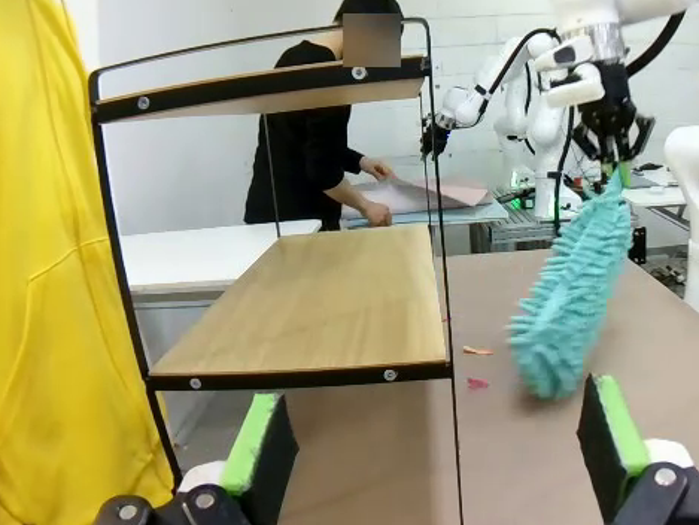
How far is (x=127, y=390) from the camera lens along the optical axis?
0.596 m

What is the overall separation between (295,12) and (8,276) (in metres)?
3.370

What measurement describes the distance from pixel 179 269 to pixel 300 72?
1.117 m

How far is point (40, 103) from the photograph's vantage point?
507mm

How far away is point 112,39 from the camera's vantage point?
1843 mm

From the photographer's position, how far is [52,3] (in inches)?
21.21

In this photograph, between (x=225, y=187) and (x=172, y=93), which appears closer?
(x=172, y=93)

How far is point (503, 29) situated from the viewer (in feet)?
10.751

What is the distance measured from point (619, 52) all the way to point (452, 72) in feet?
9.821

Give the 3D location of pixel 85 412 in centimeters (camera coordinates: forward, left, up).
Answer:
(51.3, 28.3, -15.8)

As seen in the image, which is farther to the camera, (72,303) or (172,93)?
(72,303)

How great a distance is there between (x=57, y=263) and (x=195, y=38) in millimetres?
2552

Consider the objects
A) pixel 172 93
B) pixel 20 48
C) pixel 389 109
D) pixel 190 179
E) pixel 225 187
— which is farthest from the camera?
pixel 389 109

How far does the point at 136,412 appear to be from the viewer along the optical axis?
23.55 inches

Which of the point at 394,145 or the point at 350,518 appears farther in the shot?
the point at 394,145

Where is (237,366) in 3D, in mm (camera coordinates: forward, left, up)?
(341, 73, -67)

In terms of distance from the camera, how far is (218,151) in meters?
2.940

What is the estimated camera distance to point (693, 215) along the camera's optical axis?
0.850m

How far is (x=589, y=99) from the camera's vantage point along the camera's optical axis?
0.576 metres

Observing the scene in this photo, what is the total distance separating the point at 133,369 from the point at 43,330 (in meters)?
0.163

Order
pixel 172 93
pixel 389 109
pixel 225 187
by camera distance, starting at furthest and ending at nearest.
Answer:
pixel 389 109, pixel 225 187, pixel 172 93

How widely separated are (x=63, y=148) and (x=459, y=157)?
3138 millimetres

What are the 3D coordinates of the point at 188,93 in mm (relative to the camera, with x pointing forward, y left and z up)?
(293, 95, 97)
